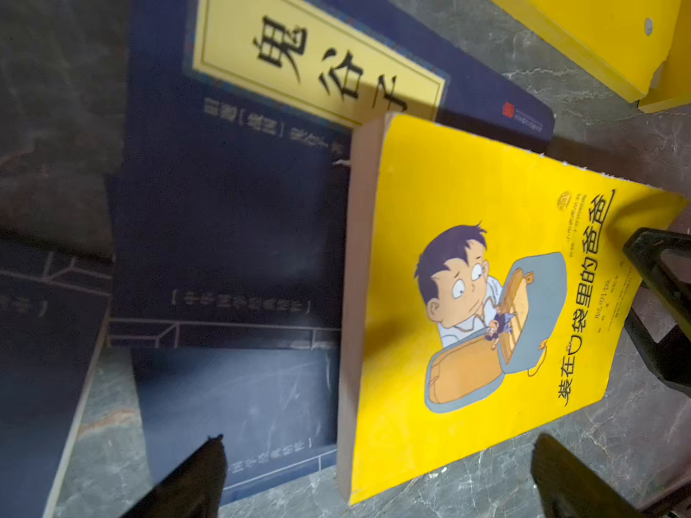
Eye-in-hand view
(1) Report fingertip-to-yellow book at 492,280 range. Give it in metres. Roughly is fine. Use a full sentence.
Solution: The gap between the jaw tips and the yellow book at 492,280 is about 0.09 metres.
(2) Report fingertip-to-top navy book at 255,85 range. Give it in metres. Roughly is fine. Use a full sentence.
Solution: The gap between the jaw tips and the top navy book at 255,85 is about 0.12 metres.
